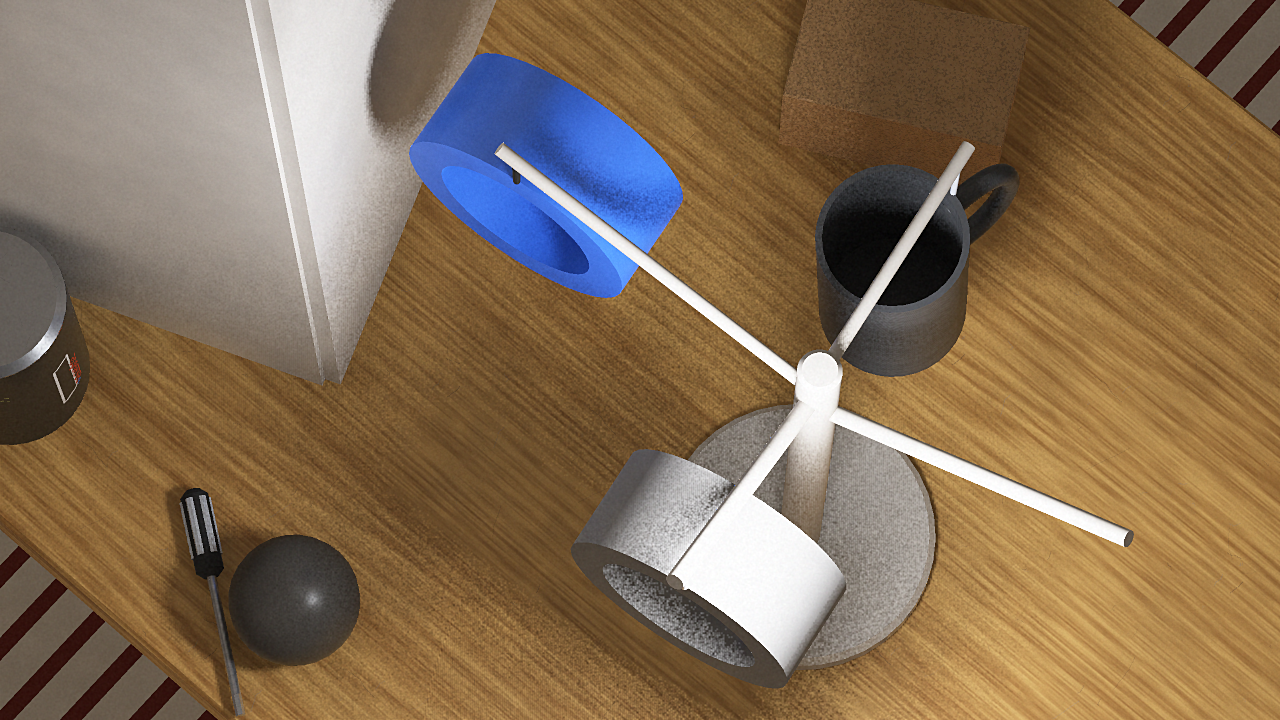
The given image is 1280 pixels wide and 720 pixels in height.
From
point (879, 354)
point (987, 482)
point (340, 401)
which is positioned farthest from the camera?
point (340, 401)

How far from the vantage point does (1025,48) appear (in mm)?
2286

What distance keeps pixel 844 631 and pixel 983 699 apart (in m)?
0.07

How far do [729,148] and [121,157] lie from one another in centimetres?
37.0

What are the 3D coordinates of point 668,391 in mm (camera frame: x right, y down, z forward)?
(13, 15, 2303)

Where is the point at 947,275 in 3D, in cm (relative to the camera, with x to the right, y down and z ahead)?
(13.9, -3.8, 220.3)

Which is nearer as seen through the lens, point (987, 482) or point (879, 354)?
point (987, 482)

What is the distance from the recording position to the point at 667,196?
2080 mm

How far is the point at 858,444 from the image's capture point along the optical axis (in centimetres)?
228.1

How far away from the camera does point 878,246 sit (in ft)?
7.24

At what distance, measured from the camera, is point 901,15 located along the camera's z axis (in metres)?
2.29

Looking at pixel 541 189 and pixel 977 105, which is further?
pixel 977 105

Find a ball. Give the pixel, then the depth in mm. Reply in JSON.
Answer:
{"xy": [294, 600], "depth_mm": 2211}

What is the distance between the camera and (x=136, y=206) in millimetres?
2141

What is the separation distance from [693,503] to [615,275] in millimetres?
114

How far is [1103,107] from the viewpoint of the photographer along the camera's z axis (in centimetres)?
234.7

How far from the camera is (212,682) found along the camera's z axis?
2260 millimetres

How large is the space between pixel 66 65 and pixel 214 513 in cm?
35.2
